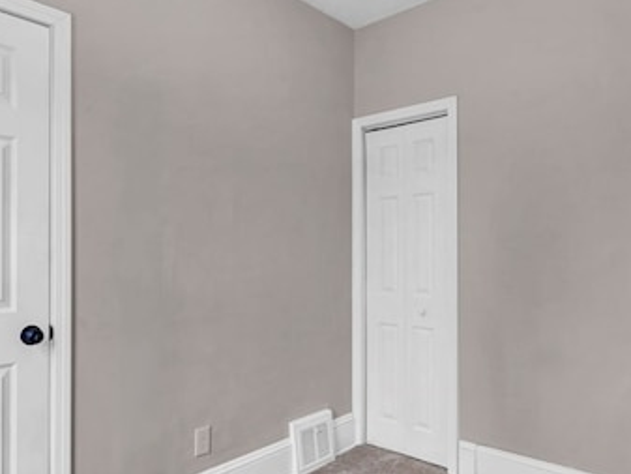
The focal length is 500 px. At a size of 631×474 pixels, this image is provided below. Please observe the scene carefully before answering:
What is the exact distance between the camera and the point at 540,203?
2.48 meters

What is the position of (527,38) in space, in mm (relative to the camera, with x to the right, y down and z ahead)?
(1059, -991, 2561)

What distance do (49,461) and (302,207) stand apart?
1713 millimetres

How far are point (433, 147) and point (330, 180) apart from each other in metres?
0.63

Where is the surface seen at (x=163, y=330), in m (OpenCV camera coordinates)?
(-0.66, 0.41, 2.15)

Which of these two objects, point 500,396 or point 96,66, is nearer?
point 96,66

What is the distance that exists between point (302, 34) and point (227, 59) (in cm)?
64

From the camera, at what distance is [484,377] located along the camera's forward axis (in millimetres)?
2618

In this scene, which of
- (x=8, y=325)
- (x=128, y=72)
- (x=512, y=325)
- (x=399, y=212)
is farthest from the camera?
(x=399, y=212)

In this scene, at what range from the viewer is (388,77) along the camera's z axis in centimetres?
310

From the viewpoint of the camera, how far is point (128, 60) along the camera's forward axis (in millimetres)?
2080

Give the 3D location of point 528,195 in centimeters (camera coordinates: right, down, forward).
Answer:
(106, -20, 252)

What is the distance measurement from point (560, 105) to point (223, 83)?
1.63 meters

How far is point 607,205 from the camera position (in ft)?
7.50

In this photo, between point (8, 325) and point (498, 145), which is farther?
point (498, 145)

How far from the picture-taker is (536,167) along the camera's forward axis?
250cm

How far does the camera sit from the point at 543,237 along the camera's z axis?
246 cm

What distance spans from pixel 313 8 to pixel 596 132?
1.70 metres

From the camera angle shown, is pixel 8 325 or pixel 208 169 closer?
pixel 8 325

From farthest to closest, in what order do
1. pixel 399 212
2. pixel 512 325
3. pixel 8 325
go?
pixel 399 212, pixel 512 325, pixel 8 325

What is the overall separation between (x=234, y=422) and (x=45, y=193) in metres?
1.37

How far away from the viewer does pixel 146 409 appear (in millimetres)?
2076

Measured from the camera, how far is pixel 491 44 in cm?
268
